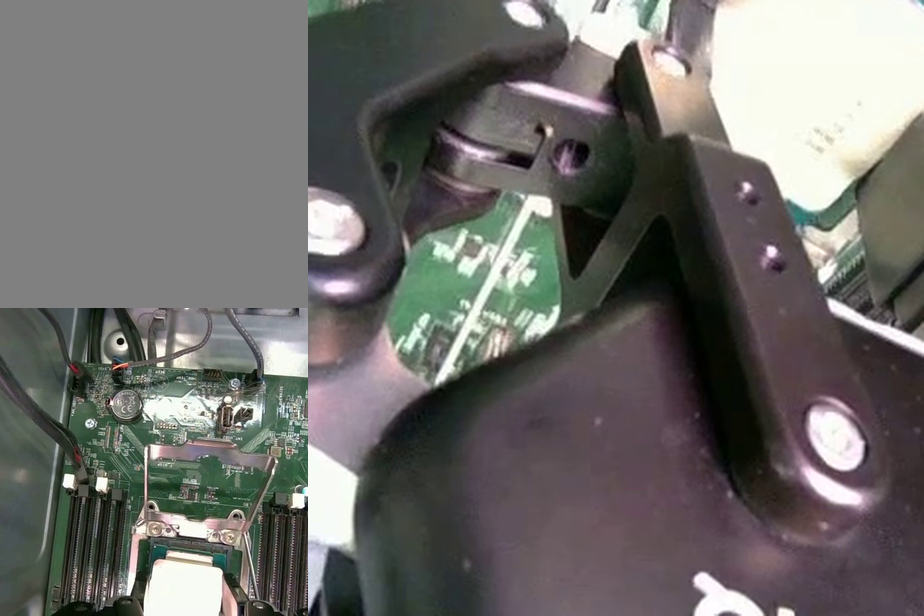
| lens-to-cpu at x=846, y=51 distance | 13.0 cm. |
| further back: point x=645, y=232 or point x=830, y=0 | Point x=830, y=0. |
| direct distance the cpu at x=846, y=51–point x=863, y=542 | 9.5 cm. |
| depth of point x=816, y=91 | 13.0 cm. |
